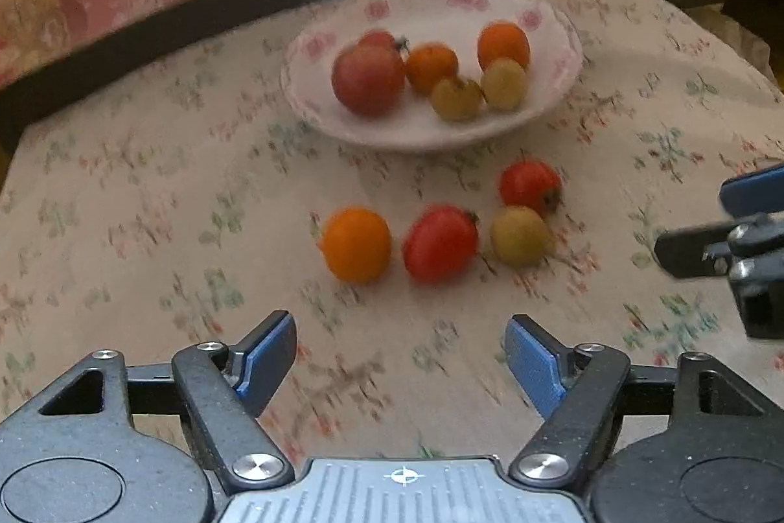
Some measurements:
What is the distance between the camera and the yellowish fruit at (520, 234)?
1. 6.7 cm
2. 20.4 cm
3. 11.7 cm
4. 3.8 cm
2. 20.4 cm
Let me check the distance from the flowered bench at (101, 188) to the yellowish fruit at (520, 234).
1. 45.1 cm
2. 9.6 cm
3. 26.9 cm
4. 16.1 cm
3. 26.9 cm
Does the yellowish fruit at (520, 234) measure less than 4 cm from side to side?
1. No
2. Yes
2. Yes
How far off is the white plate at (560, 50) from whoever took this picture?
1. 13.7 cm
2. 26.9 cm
2. 26.9 cm
